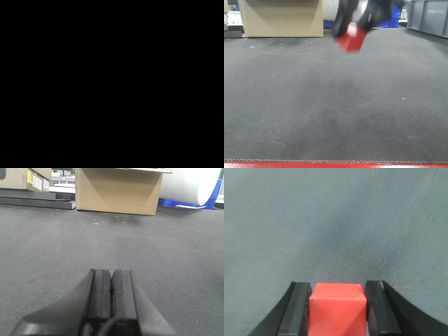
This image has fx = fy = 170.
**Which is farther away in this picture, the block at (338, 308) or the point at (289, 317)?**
The block at (338, 308)

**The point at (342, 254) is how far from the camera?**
248 millimeters

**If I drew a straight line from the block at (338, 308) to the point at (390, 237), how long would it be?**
172 millimeters

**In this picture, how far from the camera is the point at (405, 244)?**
242 millimeters

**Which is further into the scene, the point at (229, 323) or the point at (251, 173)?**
The point at (251, 173)

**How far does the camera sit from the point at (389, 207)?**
261 millimeters

